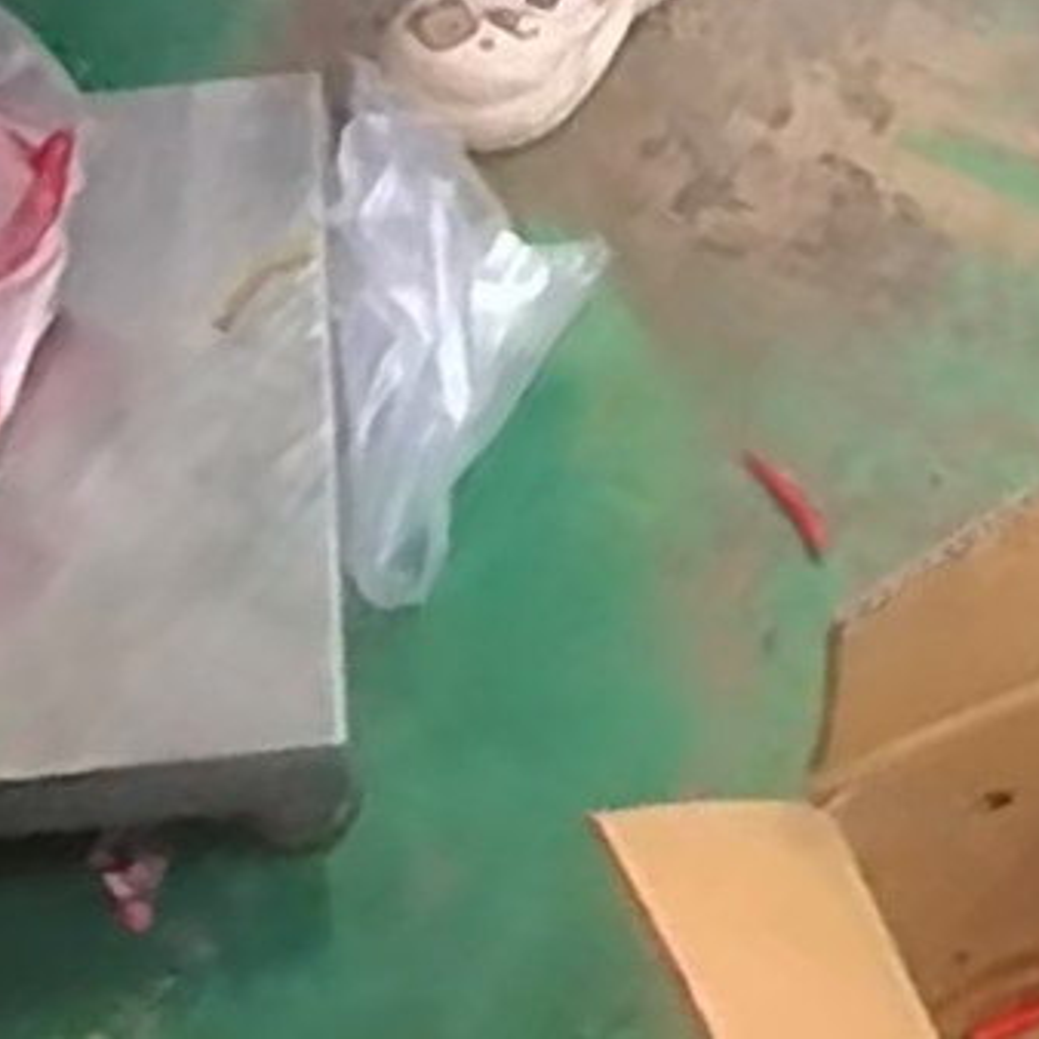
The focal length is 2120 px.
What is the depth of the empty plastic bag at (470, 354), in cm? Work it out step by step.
Edges: (371, 67), (374, 607)
Physical span ≈ 26.8 cm
Span in the image = √((374 − 371)² + (607 − 67)²) = 540 px
Distance from the camera = focal length × physical span ÷ span in the image = 2120 × 26.8 ÷ 540 = 105.2 cm
